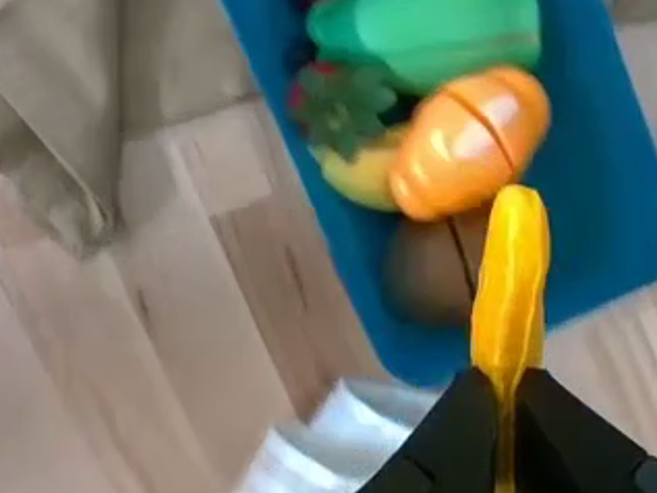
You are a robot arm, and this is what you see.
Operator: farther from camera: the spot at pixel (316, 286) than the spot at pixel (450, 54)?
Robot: Yes.
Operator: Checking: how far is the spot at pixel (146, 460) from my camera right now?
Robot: About 30.6 centimeters.
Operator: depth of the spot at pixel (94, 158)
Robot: About 29.6 centimeters.
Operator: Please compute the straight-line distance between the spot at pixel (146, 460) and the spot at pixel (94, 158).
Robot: About 13.0 centimeters.
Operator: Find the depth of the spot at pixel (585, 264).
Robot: About 27.0 centimeters.
